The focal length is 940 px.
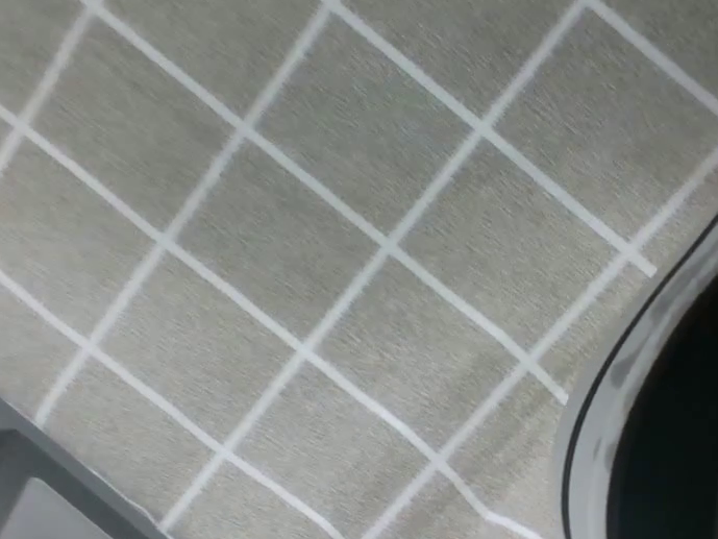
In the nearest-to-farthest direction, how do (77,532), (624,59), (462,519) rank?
(624,59) → (462,519) → (77,532)

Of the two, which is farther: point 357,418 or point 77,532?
point 77,532

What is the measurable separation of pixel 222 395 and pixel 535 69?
124 millimetres

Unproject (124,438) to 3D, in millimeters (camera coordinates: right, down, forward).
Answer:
(-68, 49, 278)

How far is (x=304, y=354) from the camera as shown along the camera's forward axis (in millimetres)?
260

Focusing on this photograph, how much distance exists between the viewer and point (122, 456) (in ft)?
0.92

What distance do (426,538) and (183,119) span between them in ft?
0.44

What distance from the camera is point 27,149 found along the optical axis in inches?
10.09

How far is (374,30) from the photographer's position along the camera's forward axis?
23.1 cm

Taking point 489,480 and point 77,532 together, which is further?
point 77,532

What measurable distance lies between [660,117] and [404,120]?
0.06m

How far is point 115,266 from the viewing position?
263mm

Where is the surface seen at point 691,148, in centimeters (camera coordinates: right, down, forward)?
(8.1, -2.9, 22.7)

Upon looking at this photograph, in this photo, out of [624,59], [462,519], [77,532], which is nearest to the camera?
[624,59]

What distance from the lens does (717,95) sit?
22.2 cm

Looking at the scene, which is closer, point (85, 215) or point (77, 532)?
point (85, 215)

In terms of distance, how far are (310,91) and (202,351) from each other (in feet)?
0.26

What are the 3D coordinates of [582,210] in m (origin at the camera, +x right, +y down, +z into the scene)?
(0.056, -0.015, 0.235)

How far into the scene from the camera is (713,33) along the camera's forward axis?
0.717 ft

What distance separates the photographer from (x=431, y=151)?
0.779 ft

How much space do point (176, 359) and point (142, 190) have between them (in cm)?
4.9

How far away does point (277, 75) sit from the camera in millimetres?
239

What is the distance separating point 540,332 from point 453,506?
0.06 meters
